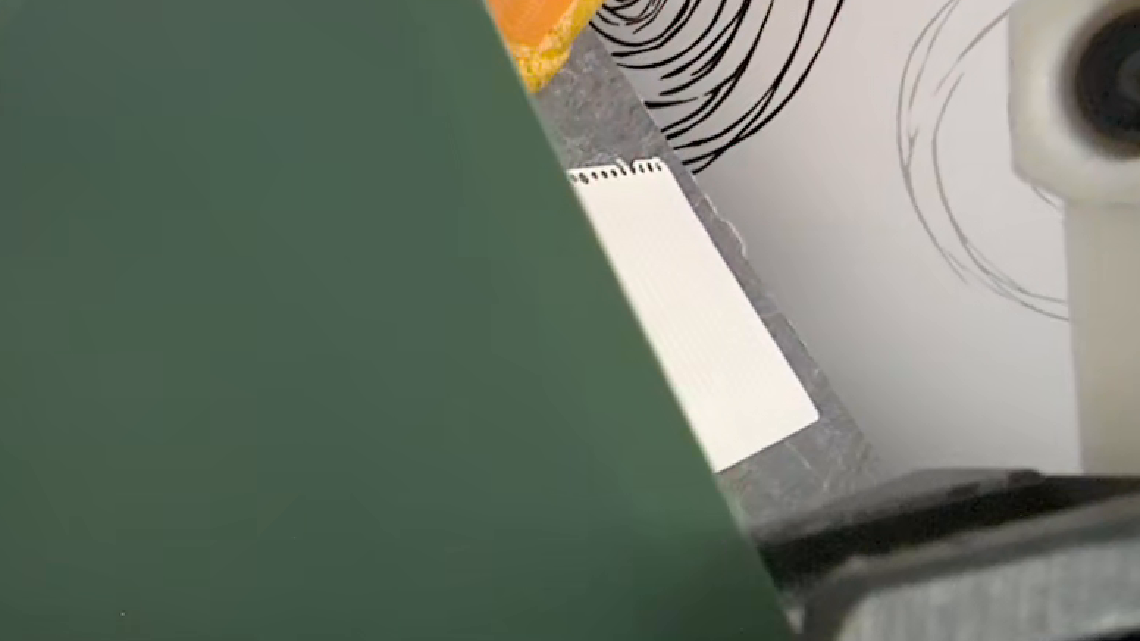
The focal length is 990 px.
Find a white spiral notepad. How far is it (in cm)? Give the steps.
Location: (744, 397)
Edge pixels: (621, 163), (767, 445)
Apparent size = sqrt((767 - 621)**2 + (445 - 163)**2) = 318 px
Physical size ~ 18.1 cm
Depth = focal length * physical size / apparent size = 990 * 18.1 / 318 = 56.3 cm
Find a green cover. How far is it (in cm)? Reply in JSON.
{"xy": [146, 550], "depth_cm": 13.4}
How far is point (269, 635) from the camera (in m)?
0.124
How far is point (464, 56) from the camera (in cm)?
11.1
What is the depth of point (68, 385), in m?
0.140
